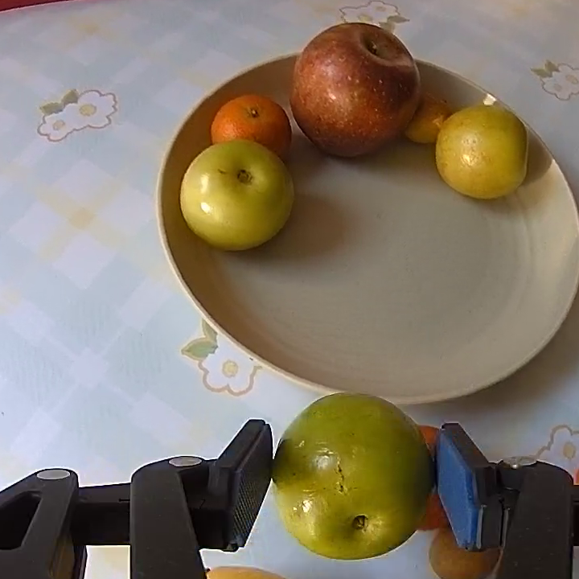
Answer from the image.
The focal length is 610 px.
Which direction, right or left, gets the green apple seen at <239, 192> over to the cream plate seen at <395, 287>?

right

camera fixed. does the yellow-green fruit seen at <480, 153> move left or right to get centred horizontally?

left

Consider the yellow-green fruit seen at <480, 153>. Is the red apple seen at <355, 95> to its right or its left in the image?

left

